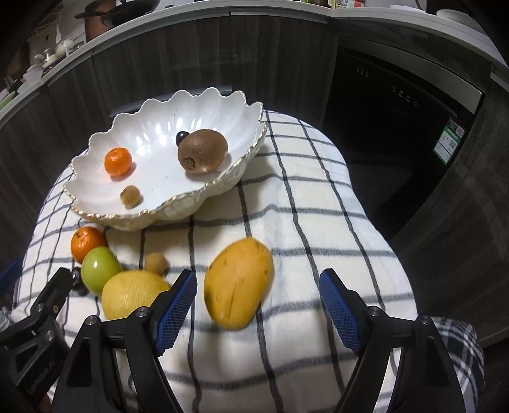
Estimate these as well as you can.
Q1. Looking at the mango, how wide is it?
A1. 0.049 m

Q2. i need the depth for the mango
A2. 0.138 m

